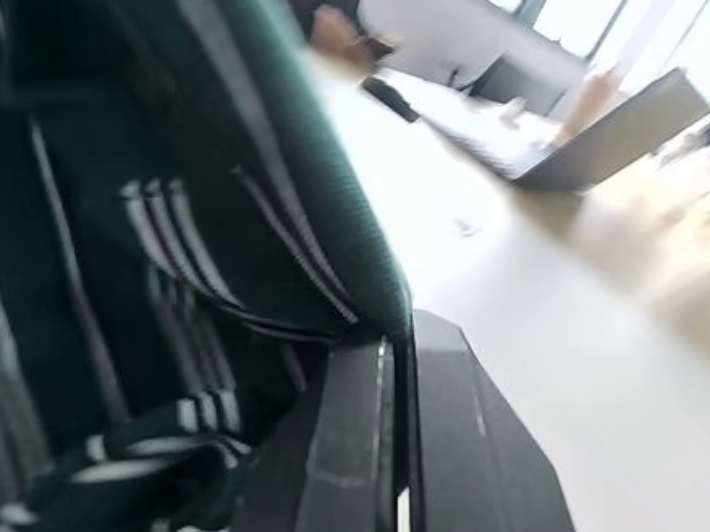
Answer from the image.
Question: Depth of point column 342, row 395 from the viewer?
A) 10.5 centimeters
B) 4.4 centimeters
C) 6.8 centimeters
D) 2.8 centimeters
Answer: C

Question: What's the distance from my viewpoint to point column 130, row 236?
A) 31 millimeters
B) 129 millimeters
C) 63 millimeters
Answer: B

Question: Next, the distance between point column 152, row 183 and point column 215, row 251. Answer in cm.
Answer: 2.1 centimeters

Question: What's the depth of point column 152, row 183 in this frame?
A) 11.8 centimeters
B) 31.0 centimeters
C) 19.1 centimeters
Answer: A

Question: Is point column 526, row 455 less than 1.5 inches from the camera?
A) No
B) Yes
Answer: A

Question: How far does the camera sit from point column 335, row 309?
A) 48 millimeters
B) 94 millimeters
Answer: B

